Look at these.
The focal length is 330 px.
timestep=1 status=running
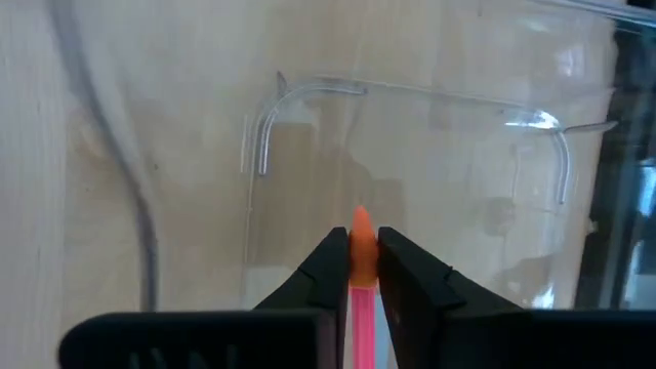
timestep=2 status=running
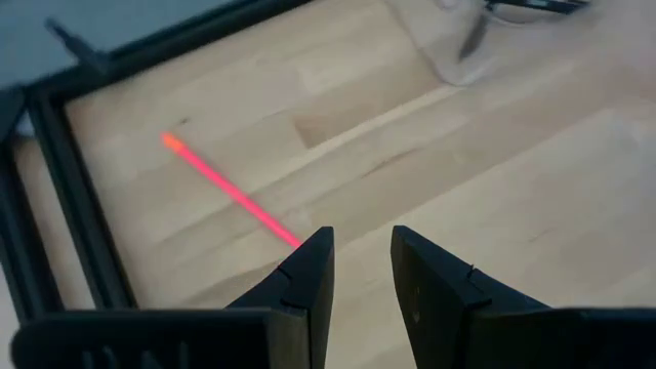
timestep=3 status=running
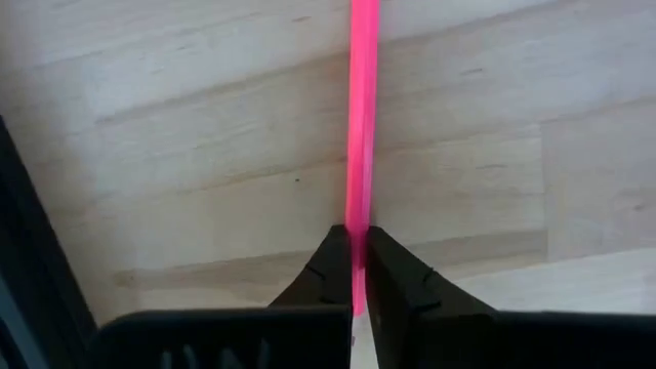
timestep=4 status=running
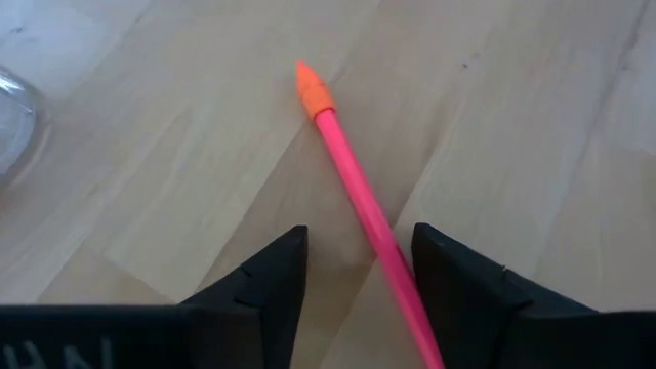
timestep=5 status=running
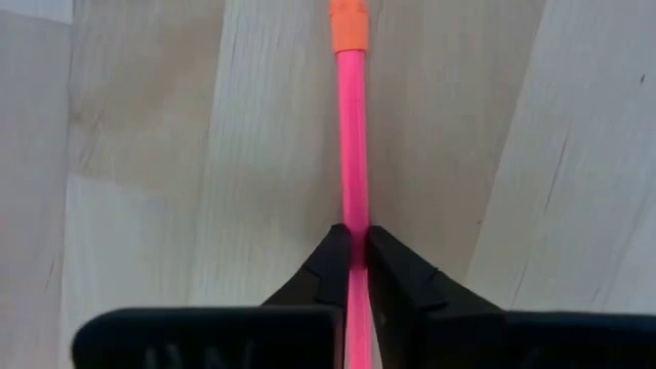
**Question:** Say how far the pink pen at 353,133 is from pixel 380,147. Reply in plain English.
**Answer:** The distance is about 0.009 meters.

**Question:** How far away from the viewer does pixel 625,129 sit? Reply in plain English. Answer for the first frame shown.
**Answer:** The depth is 0.168 meters.

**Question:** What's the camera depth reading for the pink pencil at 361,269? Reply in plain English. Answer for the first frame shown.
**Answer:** Roughly 0.094 meters.

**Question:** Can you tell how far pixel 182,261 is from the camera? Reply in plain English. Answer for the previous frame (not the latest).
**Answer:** The camera is 0.093 meters from pixel 182,261.

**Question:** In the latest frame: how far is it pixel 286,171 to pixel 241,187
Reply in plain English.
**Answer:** Best guess: 0.015 meters.

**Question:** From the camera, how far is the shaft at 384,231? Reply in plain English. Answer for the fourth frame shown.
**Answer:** Around 0.085 meters.

